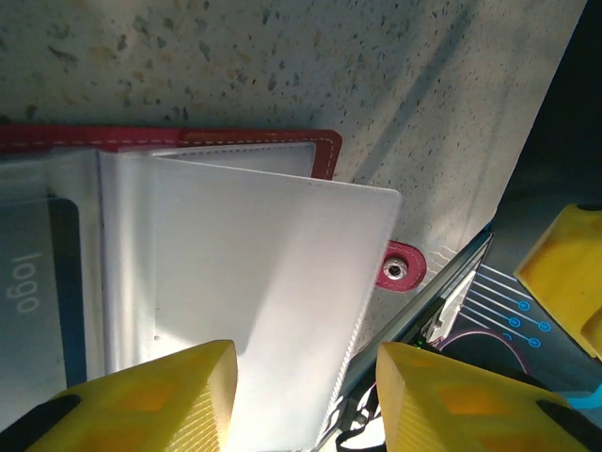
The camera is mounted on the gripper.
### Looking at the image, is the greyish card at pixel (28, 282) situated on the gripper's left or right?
left

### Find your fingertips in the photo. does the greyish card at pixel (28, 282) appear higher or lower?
higher

